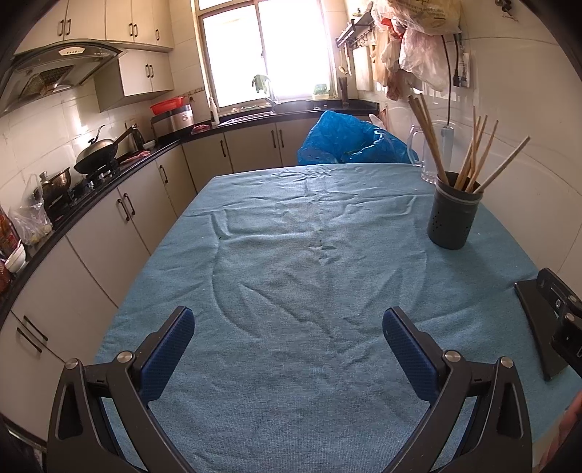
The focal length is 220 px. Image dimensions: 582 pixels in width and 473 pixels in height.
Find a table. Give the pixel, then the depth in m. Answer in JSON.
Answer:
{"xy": [291, 237], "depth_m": 0.356}

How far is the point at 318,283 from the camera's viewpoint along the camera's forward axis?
275mm

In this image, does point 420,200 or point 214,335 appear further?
point 420,200

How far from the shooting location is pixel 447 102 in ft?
1.698

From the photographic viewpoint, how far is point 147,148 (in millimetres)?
1364

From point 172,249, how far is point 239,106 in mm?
1964

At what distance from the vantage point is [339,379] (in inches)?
6.89

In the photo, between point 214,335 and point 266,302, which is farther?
point 266,302

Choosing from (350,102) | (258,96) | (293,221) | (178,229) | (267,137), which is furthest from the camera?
(258,96)

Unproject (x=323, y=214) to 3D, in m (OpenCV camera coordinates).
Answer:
(0.062, -0.052, 0.398)

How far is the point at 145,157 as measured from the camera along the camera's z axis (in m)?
1.070

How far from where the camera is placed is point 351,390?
0.539 feet

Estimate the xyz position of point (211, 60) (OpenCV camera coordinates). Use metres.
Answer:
(-0.743, -1.745, 1.493)

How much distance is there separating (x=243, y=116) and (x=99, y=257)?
1.613 metres

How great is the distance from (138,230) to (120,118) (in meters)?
1.152

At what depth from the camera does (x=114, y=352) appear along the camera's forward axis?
0.661ft

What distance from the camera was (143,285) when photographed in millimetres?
301

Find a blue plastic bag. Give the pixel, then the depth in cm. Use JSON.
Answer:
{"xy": [349, 140], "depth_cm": 80.6}

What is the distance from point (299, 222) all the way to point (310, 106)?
4.453 ft
